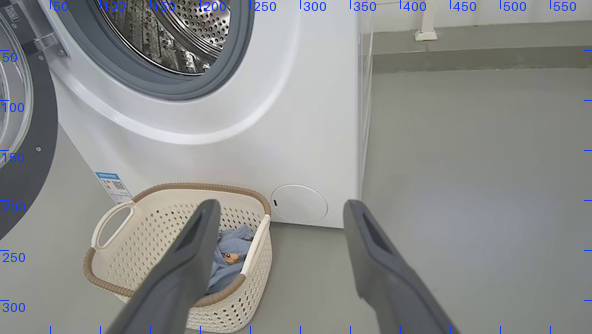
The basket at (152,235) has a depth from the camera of 23.3 in.
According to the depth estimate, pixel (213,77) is 17.8 in from the camera.
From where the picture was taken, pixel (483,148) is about 29.0 in away.
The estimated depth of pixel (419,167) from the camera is 28.2 in.
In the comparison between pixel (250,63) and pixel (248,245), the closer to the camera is pixel (250,63).
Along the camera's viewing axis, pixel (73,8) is 17.2 in out.
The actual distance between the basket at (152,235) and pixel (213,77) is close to 13.3 in.
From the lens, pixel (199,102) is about 19.5 in away.
